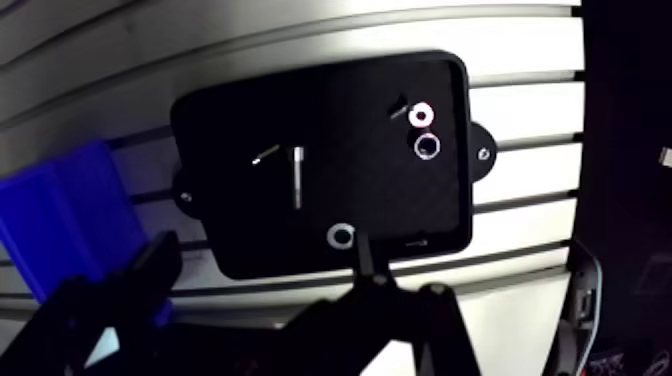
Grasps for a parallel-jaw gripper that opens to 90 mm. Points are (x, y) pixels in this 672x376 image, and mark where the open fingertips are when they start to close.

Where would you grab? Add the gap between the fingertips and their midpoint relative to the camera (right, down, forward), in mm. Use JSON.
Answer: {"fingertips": [[328, 276], [329, 251]], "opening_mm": 25, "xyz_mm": [-2, 52, 302]}

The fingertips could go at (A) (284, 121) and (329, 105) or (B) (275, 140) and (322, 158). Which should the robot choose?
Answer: B

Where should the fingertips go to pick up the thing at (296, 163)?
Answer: [[278, 175], [319, 174]]

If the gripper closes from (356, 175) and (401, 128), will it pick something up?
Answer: No

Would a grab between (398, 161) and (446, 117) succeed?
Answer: Yes

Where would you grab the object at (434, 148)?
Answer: [[400, 157], [446, 125]]

